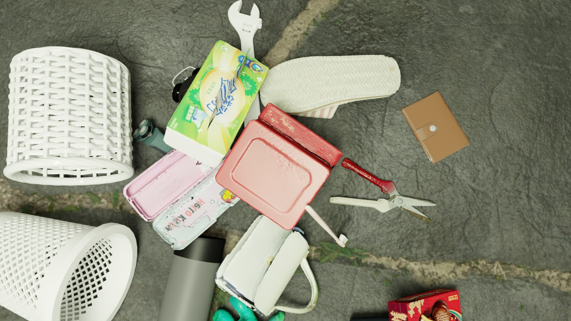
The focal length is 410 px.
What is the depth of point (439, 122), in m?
0.78
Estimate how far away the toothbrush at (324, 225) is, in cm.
68.2
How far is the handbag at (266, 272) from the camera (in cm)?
69.4
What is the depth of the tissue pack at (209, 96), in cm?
66.9
